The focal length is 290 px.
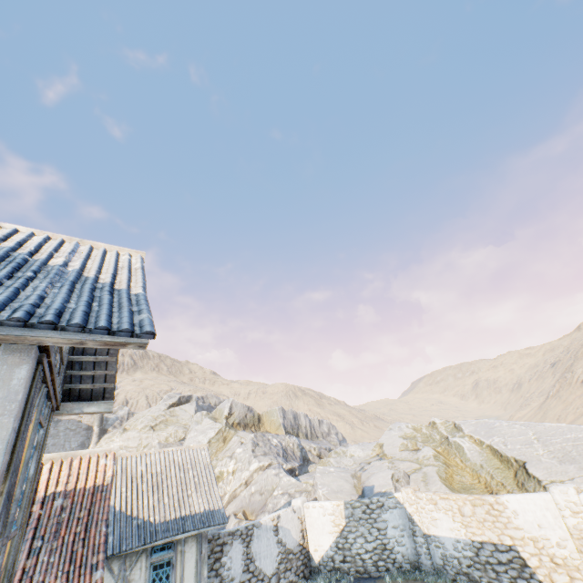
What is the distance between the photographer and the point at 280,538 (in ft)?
45.7

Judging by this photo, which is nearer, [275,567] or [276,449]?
[275,567]

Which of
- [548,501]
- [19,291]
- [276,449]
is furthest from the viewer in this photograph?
[276,449]

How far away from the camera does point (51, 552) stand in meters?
6.51

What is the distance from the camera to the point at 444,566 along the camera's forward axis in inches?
487

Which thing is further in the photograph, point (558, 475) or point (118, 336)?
point (558, 475)

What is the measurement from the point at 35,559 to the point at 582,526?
15.0m

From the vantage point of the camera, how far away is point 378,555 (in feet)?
45.1

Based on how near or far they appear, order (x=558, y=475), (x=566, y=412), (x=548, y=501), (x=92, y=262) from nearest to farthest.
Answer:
(x=92, y=262) → (x=548, y=501) → (x=558, y=475) → (x=566, y=412)

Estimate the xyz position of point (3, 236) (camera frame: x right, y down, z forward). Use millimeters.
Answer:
(-5015, -959, 5070)

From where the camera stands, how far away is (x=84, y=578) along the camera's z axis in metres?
6.21

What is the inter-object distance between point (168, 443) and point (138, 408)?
40141mm

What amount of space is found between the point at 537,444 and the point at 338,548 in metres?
11.2

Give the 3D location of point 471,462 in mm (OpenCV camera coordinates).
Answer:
(10338, 9814, 16750)

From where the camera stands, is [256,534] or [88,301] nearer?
[88,301]

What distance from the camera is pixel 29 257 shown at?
15.6 feet

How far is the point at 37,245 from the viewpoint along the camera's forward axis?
17.2 feet

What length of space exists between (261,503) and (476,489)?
44.9 ft

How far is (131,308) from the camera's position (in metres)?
4.25

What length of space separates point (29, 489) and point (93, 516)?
12.5 feet

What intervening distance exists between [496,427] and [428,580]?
9603mm

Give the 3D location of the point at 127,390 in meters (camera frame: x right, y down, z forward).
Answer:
(-43.12, 25.92, 76.44)

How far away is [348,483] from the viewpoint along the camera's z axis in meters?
18.1
